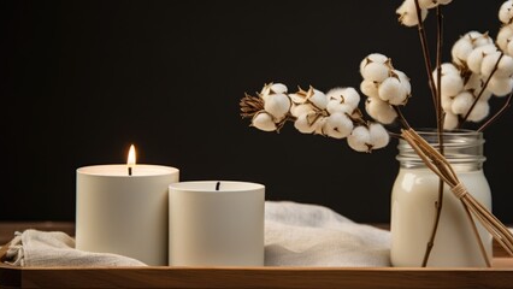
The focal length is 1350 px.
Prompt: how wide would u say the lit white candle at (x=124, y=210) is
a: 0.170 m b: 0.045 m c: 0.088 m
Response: c

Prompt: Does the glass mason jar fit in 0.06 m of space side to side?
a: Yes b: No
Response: b

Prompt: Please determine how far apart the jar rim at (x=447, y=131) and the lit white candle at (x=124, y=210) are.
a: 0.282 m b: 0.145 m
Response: a

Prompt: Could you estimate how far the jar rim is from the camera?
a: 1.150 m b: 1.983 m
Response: a

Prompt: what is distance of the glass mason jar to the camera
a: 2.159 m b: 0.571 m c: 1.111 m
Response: c

